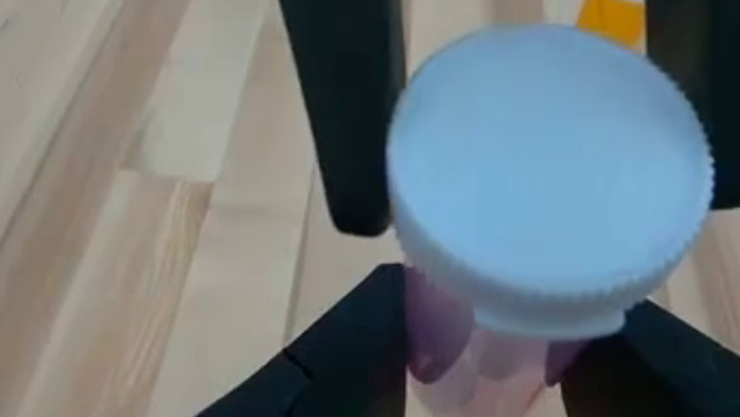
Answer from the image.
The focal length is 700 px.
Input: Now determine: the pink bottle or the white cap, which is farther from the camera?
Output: The pink bottle
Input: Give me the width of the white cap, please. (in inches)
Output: 1.0 inches
